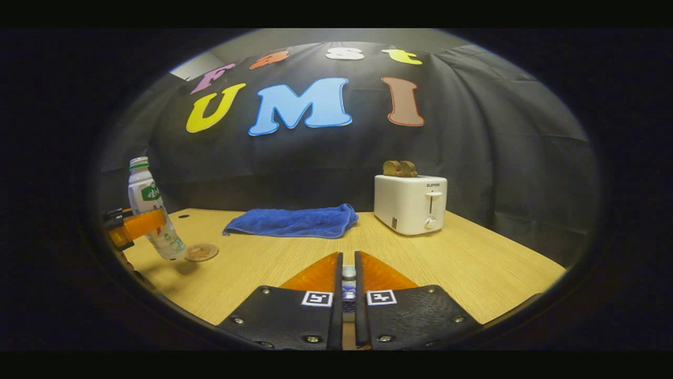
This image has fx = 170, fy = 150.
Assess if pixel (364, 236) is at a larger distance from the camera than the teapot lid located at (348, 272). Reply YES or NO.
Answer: YES
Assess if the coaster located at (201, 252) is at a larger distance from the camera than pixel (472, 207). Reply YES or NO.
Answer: NO
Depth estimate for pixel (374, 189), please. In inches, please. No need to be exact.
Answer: roughly 21 inches
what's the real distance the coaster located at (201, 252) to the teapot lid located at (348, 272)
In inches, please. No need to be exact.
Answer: roughly 13 inches
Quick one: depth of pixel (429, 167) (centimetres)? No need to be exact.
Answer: roughly 55 centimetres
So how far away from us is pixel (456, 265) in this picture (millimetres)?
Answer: roughly 198 millimetres
